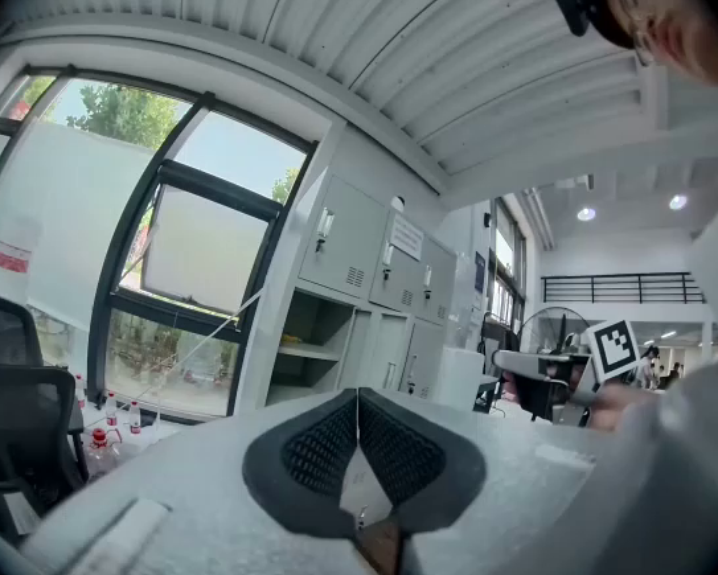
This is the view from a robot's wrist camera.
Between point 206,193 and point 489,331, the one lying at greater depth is point 489,331.
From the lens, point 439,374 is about 42.6 in away.
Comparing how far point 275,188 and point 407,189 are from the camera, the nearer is point 275,188.
